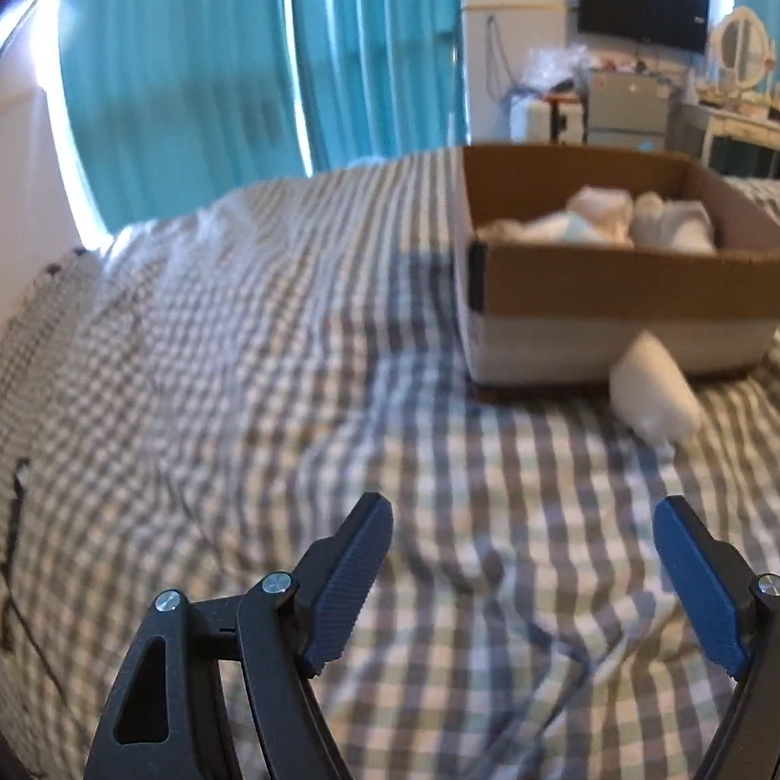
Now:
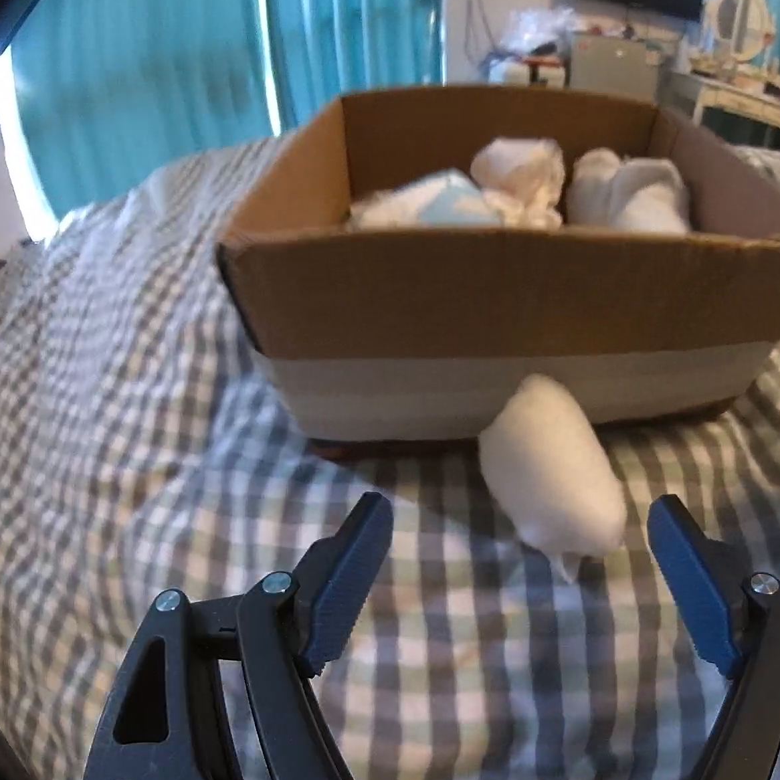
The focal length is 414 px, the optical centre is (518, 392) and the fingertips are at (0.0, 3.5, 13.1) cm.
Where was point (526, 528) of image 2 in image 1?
[645, 420]
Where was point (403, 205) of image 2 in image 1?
[545, 231]
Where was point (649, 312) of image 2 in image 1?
[703, 297]
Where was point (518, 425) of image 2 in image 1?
[636, 360]
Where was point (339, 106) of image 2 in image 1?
[461, 154]
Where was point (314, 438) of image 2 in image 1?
[485, 382]
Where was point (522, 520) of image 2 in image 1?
[641, 415]
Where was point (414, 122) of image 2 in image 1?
[516, 171]
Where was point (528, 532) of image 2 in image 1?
[647, 422]
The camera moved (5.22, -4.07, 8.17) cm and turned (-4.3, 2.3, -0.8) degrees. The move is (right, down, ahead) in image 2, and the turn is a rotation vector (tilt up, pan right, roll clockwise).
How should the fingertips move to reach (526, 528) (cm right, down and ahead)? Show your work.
In image 1: (645, 420)
Lens distortion: small
Without the rotation = (645, 420) rotated by (4.3, -2.3, 0.8) degrees = (627, 390)
Shift in y = 390 - 528 = -138 px
Pixels from centre = 390 - 392 = -2 px
Depth = (focal length * move down - pixels from centre * move ahead) / shift = (414 * (-4.07) - (-2) * 8.17) / (-138) = (-1684.98 - (-16.34)) / (-138) = -1668.64 / (-138) = 12.1 cm
Right of the camera: about 0.2 cm
Down from the camera: about 4.1 cm
From the fingertips = (right, down, depth) - fingertips = (0.2, 4.1, 12.1) - (0.0, 3.5, 13.1) = (0.2, 0.6, -1.0) cm
Between the fingers? yes
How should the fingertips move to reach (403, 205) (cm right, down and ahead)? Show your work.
In image 1: (545, 231)
Lens distortion: too large to triangulate
Estimated depth: about 14.2 cm
Right of the camera: about -4.4 cm
Down from the camera: about -7.1 cm
From the fingertips = (right, down, depth) - fingertips = (-4.4, -7.1, 14.2) - (0.0, 3.5, 13.1) = (-4.4, -10.6, 1.1) cm
Between the fingers? no
